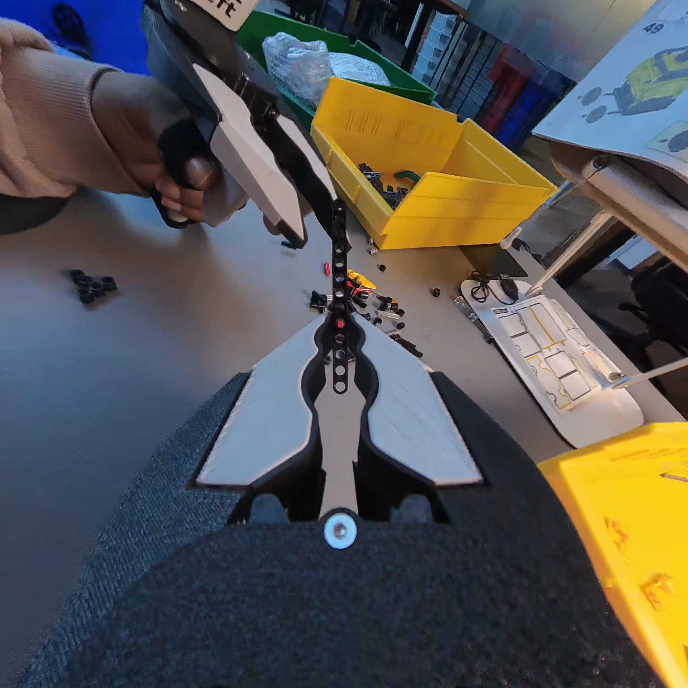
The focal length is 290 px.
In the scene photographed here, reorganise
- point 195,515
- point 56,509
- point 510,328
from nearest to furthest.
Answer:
point 195,515 < point 56,509 < point 510,328

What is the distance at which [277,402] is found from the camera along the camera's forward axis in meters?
0.083

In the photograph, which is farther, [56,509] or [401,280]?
[401,280]

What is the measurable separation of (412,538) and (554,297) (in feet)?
1.701

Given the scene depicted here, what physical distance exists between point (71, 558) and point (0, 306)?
6.10 inches

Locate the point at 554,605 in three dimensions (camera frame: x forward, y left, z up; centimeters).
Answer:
(4.3, -3.1, -3.9)

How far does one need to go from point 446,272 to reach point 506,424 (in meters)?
0.205

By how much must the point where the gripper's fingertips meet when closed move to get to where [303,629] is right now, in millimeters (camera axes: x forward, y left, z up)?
(-112, 6, -55)

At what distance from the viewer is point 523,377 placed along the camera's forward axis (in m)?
0.299

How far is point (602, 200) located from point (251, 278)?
0.317 meters

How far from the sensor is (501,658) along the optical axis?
39mm

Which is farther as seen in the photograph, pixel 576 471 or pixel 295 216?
pixel 576 471

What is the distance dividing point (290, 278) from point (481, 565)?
0.259 metres

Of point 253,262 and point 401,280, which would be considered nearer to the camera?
point 253,262

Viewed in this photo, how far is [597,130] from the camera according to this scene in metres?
0.237

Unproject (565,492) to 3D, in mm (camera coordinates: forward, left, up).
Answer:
(182, -140, -94)

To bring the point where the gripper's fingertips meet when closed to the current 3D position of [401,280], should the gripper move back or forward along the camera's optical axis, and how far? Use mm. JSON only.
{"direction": "forward", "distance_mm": 184}

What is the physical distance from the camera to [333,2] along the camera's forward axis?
102.16 inches

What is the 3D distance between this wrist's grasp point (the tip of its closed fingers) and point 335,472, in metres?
0.104

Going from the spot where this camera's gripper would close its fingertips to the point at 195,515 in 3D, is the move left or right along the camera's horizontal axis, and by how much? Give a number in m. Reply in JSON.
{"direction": "left", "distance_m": 0.030}

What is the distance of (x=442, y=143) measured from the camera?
0.502m

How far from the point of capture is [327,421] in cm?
20.5

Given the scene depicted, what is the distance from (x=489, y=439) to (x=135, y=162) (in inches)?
10.86

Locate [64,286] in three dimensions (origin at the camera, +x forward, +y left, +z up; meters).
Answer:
(0.196, 0.190, 0.039)

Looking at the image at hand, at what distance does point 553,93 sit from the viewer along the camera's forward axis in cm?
355.4

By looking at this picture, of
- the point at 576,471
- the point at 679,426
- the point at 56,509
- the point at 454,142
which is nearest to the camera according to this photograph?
the point at 56,509

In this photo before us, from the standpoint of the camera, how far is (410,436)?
0.241ft
